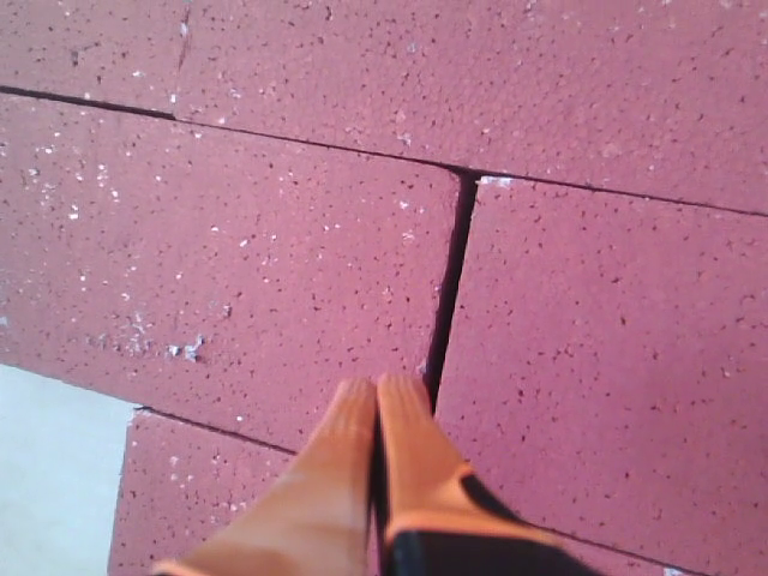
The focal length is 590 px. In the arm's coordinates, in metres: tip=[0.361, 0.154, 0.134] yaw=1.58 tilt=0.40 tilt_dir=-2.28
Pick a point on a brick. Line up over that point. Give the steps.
Brick: pixel (604, 396)
Going straight down, the gripper lands at: (458, 325)
Offset right in the picture ≈ 0.051 m
Offset up in the picture ≈ -0.020 m
Picture right, in the arm's axes = (cos(yaw), sin(yaw)) = (cos(1.58), sin(1.58)) = (-0.009, 1.000)
Picture up, in the arm's axes = (-sin(yaw), cos(yaw)) = (-1.000, -0.009)
Move = offset right · picture right + offset up · picture up = 0.051 · (-0.009, 1.000) + (-0.020) · (-1.000, -0.009) = (0.020, 0.051) m
New position = tip + move = (0.361, 0.154) + (0.020, 0.051) = (0.381, 0.205) m
Length of the move = √(0.020² + 0.051²) = 0.055 m
Already lined up (within 0.02 m)? 0.055 ≥ 0.02, so no
